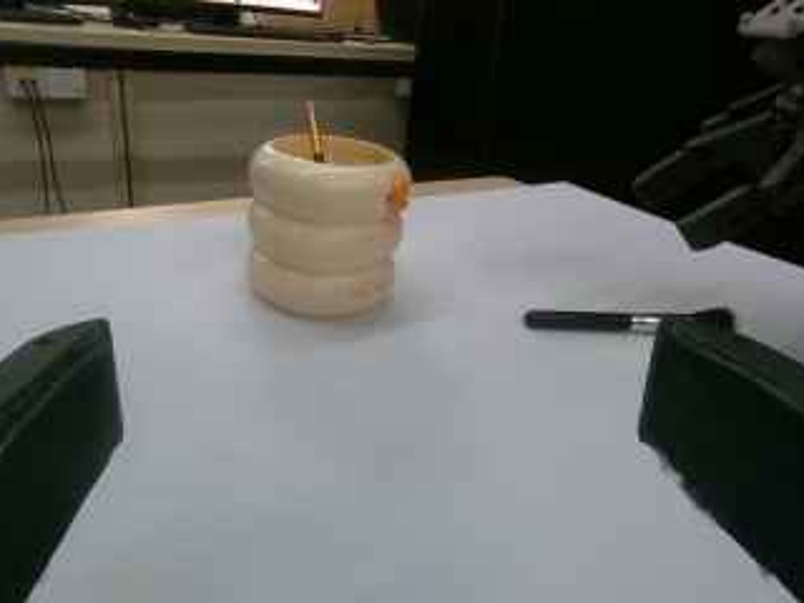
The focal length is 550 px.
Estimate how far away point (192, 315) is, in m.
0.34
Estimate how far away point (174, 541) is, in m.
0.20
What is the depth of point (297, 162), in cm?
31.3
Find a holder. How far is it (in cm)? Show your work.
Location: (325, 227)
Edges: (249, 207), (400, 235)
Apparent size = sqrt((400 - 249)^2 + (235 - 207)^2) = 154 px
Actual size ≈ 9.6 cm
Distance = focal length * actual size / apparent size = 550 * 9.6 / 154 = 34.3 cm
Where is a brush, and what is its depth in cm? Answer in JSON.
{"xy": [606, 322], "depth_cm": 36.9}
